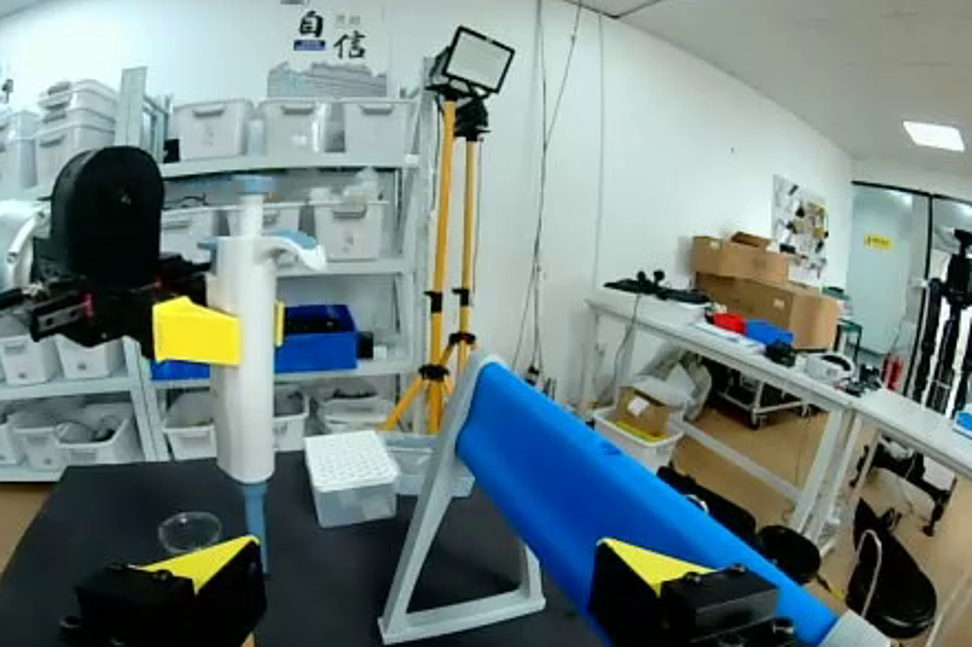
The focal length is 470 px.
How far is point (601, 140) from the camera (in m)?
2.426
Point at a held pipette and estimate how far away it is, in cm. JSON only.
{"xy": [241, 363], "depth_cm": 19.1}
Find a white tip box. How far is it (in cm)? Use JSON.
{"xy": [352, 478], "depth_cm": 55.0}
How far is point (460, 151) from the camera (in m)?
2.153
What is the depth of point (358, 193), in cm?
152.8
